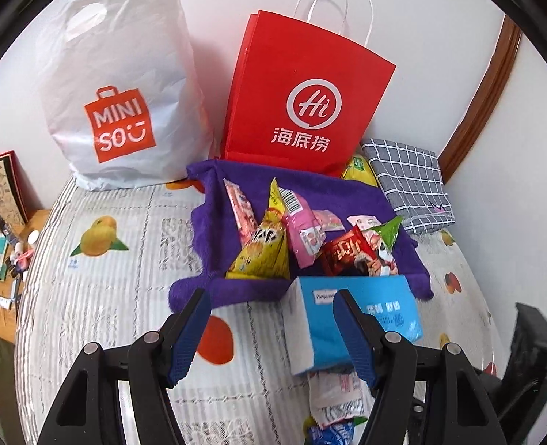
> I want to know how far the surface at column 454, row 307 is from the camera.
1. 30.8cm
2. 16.6cm
1
> hey which is further back, the yellow packet at column 261, row 251 or the red packet at column 345, row 253
1. the red packet
2. the yellow packet
1
> What's the camera's distance to the blue tissue pack at column 325, row 327?
1. 17.5cm
2. 29.9cm
1
> If I'm looking through this camera, how far away is the grey checked cushion at column 411, row 185?
1. 211.4cm
2. 99.5cm
3. 449.1cm
4. 46.8cm
4
